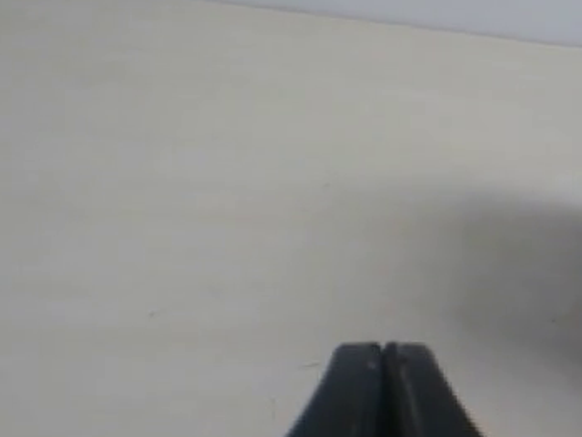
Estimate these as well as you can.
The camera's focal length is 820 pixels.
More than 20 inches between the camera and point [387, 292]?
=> no
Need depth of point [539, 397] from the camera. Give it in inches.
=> Estimated at 14.2 inches.
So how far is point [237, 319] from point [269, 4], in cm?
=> That's roughly 36.0 centimeters.
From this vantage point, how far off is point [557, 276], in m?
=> Maybe 0.431 meters.
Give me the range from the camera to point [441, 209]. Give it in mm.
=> Roughly 467 millimeters.
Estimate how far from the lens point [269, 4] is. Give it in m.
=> Approximately 0.664 meters.
